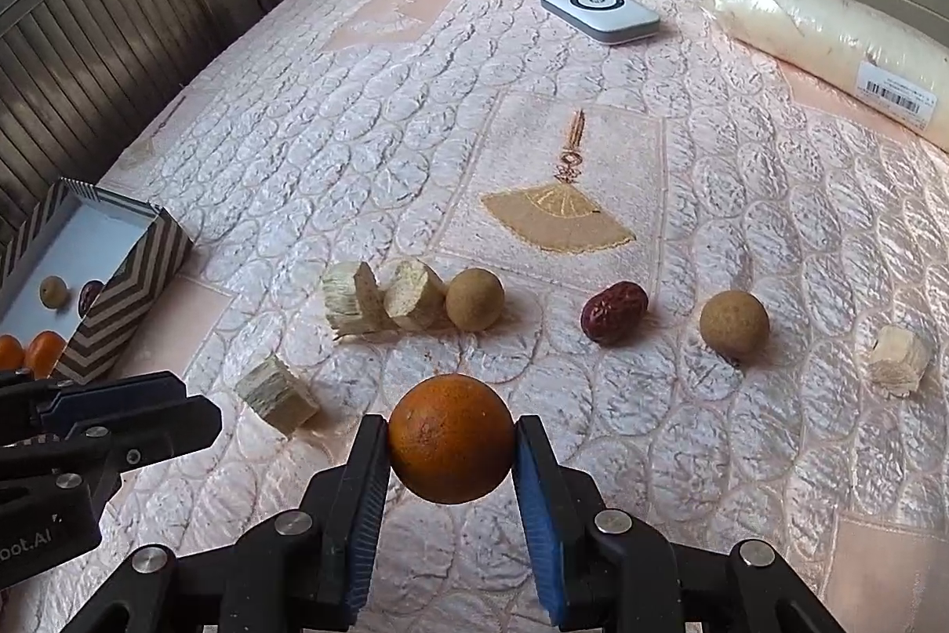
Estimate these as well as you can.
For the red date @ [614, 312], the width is 2.0 centimeters.
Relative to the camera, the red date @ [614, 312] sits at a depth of 17.4 centimeters.
